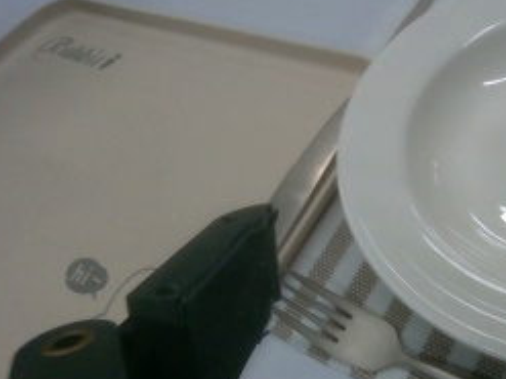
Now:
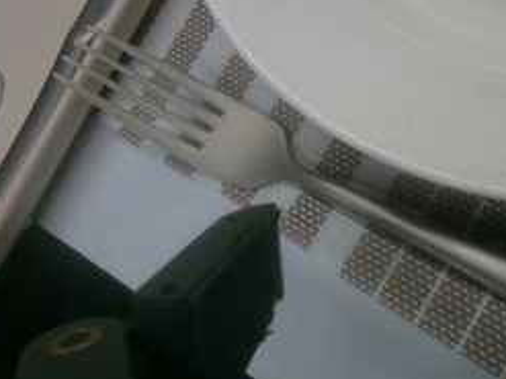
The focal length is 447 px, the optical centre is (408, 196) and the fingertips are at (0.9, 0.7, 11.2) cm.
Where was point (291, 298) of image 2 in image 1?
out of view
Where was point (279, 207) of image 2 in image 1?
out of view
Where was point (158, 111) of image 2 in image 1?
[305, 313]
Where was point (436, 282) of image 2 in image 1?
out of view
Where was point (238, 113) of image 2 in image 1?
[362, 317]
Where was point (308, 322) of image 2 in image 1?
out of view
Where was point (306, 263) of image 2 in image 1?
out of view
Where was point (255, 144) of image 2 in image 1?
[374, 339]
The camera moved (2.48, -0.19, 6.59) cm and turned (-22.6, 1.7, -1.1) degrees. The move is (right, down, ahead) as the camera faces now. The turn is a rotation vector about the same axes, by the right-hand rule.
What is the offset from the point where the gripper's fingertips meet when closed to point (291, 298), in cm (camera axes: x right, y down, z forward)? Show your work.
Same point in image 1: out of view, so can't triangulate
Estimated depth: about 12.5 cm
Right of the camera = (x - centre x) * depth / focal length = (291 - 408) * 12.5 / 447 = -3.3 cm
Down from the camera = (y - centre y) * depth / focal length = (298 - 196) * 12.5 / 447 = 2.9 cm
From the fingertips = (right, down, depth) - fingertips = (-3.3, 2.9, 12.5) - (0.9, 0.7, 11.2) = (-4.2, 2.2, 1.3) cm
If I closed now, would that point be between the fingertips? no
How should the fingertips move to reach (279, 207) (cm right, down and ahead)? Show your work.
Same point in image 1: out of view, so can't triangulate
Estimated depth: about 12.9 cm
Right of the camera = (x - centre x) * depth / focal length = (279 - 408) * 12.9 / 447 = -3.7 cm
Down from the camera = (y - centre y) * depth / focal length = (207 - 196) * 12.9 / 447 = 0.3 cm
From the fingertips = (right, down, depth) - fingertips = (-3.7, 0.3, 12.9) - (0.9, 0.7, 11.2) = (-4.6, -0.4, 1.7) cm
If I closed now, would that point be between the fingertips? no
